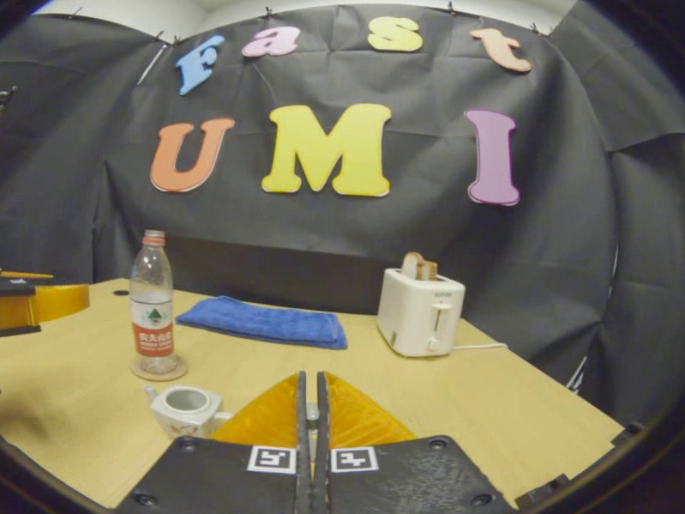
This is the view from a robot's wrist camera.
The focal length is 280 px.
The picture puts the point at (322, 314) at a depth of 70.5 cm.
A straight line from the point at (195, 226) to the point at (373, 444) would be 93.1 cm long.
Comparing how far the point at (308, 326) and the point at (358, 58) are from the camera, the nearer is the point at (308, 326).
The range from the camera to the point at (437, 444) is 6.8 cm.
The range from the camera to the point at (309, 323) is 62.8 cm.
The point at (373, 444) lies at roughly 7.5 cm from the camera.
